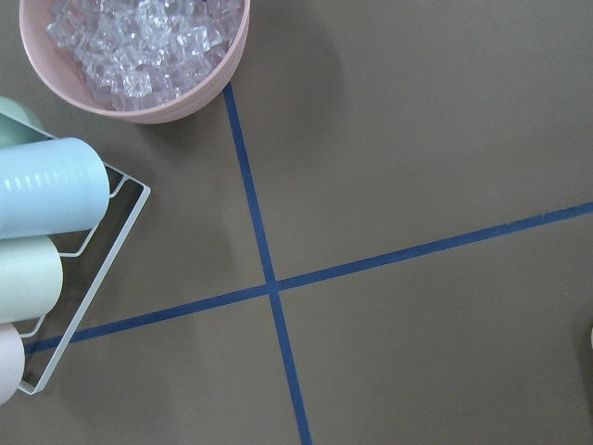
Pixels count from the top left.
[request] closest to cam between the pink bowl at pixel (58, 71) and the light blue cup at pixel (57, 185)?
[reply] The light blue cup.
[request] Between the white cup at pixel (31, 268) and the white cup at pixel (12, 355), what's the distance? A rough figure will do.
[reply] 71 millimetres.
